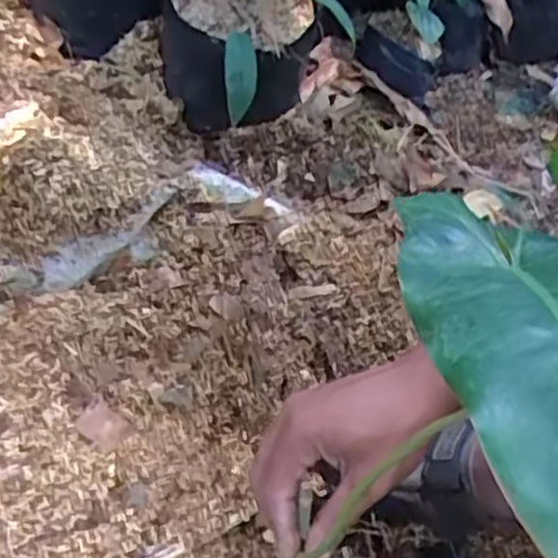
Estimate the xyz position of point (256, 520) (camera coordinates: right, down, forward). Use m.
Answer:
(-0.018, 0.196, 0.595)

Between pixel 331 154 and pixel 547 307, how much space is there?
623 millimetres

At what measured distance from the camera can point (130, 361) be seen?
25.35 inches

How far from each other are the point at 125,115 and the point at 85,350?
25.7 centimetres

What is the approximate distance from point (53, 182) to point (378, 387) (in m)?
0.316

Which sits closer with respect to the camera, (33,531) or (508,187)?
(33,531)

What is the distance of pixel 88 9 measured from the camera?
75.0 cm

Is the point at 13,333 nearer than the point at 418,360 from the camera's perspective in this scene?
No

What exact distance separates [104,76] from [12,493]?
1.470 feet

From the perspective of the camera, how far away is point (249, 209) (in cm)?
71.4

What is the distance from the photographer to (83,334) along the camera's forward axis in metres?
0.627

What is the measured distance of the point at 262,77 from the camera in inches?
28.46

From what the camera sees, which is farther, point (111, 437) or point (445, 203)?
point (111, 437)

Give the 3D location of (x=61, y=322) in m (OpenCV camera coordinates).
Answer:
(-0.182, 0.037, 0.619)

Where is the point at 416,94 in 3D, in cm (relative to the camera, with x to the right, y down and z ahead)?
(16.3, -21.9, 88.8)

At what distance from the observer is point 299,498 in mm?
446

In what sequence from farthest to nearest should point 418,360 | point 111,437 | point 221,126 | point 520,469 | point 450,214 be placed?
point 221,126, point 111,437, point 418,360, point 450,214, point 520,469

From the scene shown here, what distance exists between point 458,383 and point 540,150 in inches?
30.29

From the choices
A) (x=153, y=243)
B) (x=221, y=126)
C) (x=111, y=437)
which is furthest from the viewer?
(x=221, y=126)

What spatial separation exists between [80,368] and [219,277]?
0.152m

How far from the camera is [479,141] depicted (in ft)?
2.998

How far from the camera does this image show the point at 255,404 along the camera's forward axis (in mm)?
645

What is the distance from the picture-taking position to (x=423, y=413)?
45.2cm
